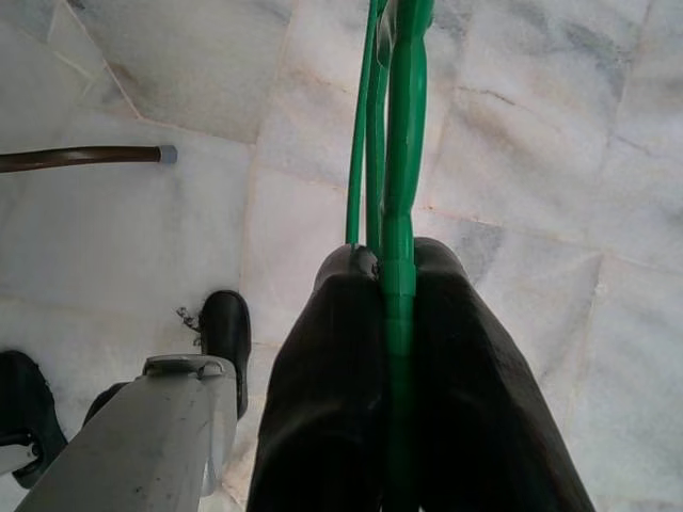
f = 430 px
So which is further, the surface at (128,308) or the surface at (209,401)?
The surface at (128,308)
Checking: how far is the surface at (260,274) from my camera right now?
64.4cm
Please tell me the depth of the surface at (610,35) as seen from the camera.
71.5cm
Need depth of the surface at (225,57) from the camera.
63.2cm
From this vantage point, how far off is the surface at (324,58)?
65.0cm
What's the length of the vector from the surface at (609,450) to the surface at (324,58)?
79.8cm
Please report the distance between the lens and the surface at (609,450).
73.2cm
